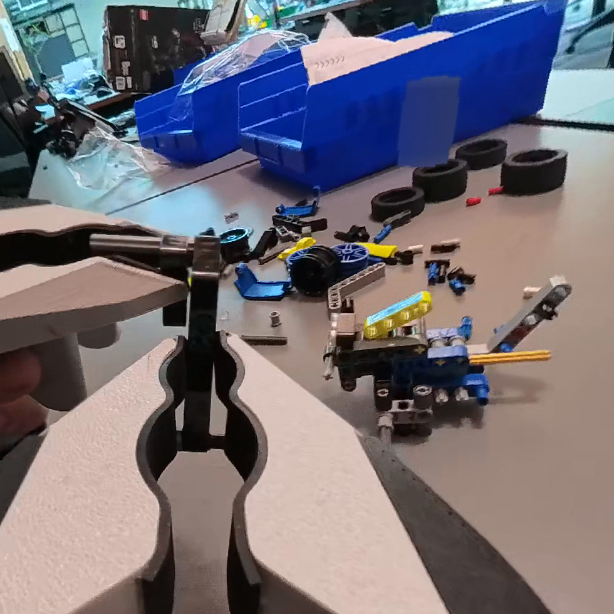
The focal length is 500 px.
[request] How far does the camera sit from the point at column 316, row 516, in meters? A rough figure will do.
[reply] around 0.08 m
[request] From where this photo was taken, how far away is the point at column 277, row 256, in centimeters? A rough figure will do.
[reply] around 45 cm
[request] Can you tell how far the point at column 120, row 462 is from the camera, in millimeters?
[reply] around 80 mm
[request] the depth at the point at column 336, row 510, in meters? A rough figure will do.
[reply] around 0.08 m
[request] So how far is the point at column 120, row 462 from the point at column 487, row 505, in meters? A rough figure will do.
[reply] around 0.16 m
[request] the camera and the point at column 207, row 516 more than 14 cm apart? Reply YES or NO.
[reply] YES
